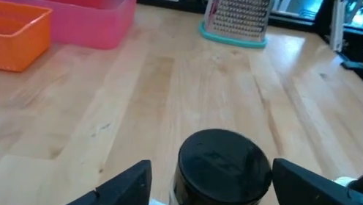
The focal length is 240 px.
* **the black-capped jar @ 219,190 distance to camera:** 0.090 m
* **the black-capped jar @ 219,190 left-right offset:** 0.002 m to the right
